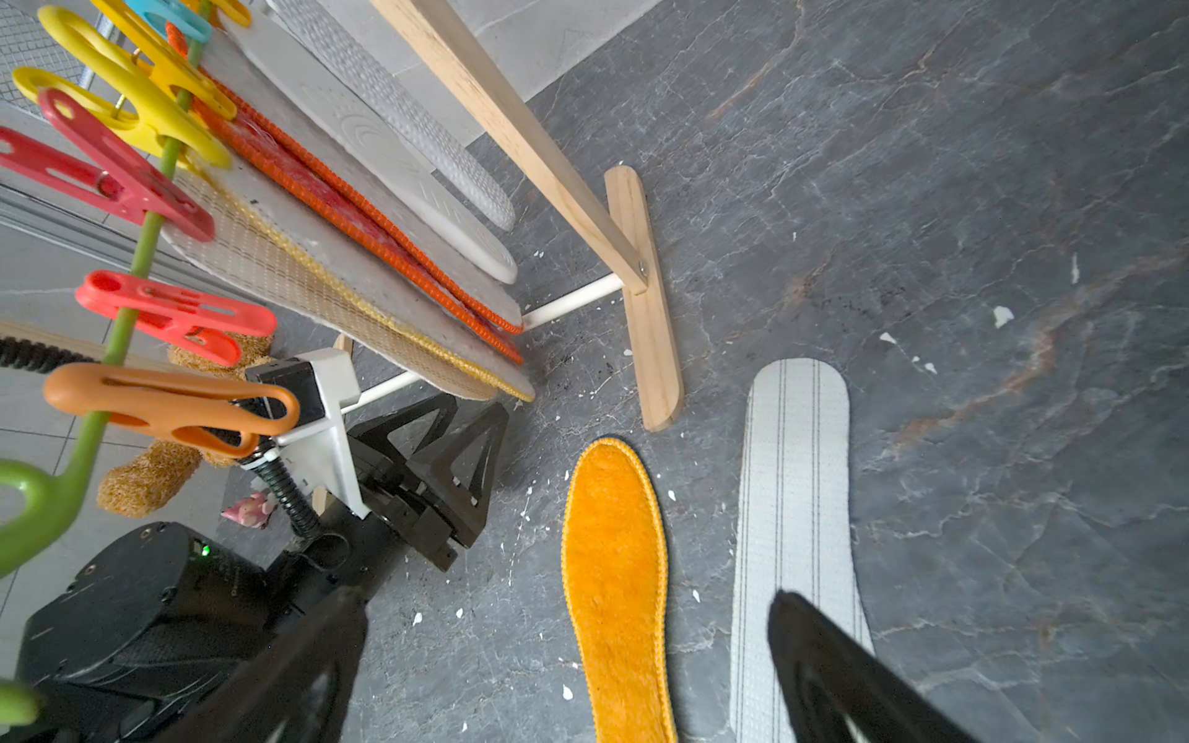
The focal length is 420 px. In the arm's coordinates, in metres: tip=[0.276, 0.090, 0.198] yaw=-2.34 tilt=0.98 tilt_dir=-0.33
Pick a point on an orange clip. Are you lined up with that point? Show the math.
Orange clip: at (158, 404)
Where the gripper would land, going straight down: (746, 578)
Error right in the image ≈ -0.114 m
Error up in the image ≈ 0.049 m
Image right, in the arm's axes = (cos(yaw), sin(yaw)) = (cos(-2.34), sin(-2.34)) = (-0.696, -0.718)
Image up, in the arm's axes = (-sin(yaw), cos(yaw)) = (0.718, -0.696)
Move = error right · image right + error up · image up = -0.114 · (-0.696, -0.718) + 0.049 · (0.718, -0.696) = (0.115, 0.048) m
Target = tip + move = (0.276, 0.090) + (0.115, 0.048) = (0.391, 0.138) m
Distance to move = √(0.115² + 0.048²) = 0.125 m
Lined up (within 0.02 m)? 0.125 ≥ 0.02, so no
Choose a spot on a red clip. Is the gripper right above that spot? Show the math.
Red clip: at (187, 318)
Where the gripper would land, going straight down: (746, 578)
Error right in the image ≈ -0.125 m
Error up in the image ≈ 0.080 m
Image right, in the arm's axes = (cos(yaw), sin(yaw)) = (cos(-2.34), sin(-2.34)) = (-0.696, -0.718)
Image up, in the arm's axes = (-sin(yaw), cos(yaw)) = (0.718, -0.696)
Move = error right · image right + error up · image up = -0.125 · (-0.696, -0.718) + 0.080 · (0.718, -0.696) = (0.144, 0.034) m
Target = tip + move = (0.276, 0.090) + (0.144, 0.034) = (0.420, 0.124) m
Distance to move = √(0.144² + 0.034²) = 0.148 m
Lined up (within 0.02 m)? 0.148 ≥ 0.02, so no
